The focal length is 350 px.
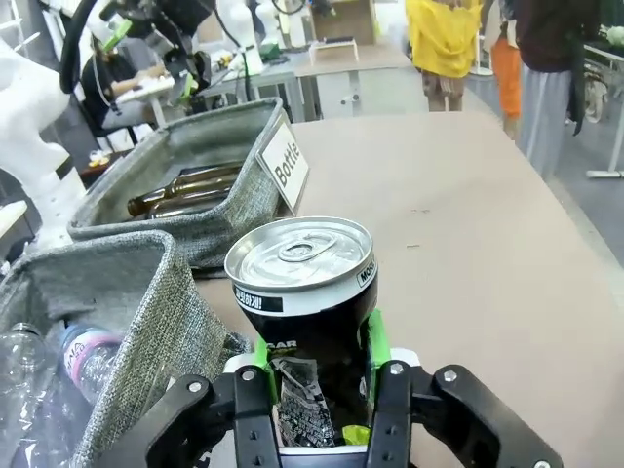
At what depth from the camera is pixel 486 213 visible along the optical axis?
34.9cm

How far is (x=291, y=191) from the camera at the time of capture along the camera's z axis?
0.406m

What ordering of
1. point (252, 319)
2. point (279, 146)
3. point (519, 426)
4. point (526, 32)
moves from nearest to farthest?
point (519, 426)
point (252, 319)
point (279, 146)
point (526, 32)

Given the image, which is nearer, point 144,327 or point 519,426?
point 519,426

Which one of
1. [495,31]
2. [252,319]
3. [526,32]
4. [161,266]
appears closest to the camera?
[252,319]

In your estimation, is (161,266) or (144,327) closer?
(144,327)

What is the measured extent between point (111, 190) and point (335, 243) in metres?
0.399

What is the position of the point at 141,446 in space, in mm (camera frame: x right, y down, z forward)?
(-42, 49, 69)

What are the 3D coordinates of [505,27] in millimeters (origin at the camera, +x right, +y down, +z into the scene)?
(1025, -1144, 1438)

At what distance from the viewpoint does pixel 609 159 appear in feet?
6.649

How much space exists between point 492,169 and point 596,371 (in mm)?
299

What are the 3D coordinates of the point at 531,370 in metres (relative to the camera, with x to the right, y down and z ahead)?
(0.155, 0.090, 0.206)

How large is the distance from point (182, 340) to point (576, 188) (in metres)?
2.453

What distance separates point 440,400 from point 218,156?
0.531 m

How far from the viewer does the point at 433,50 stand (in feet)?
5.575

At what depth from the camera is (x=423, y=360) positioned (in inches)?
9.25

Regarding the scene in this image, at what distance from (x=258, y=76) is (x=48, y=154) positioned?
1440mm

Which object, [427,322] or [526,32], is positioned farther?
[526,32]

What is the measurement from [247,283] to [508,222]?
32.1cm

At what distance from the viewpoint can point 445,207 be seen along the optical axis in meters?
0.368

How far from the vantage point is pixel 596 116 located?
2.522 meters

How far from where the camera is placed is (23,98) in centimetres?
41.5

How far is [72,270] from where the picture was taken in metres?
0.261
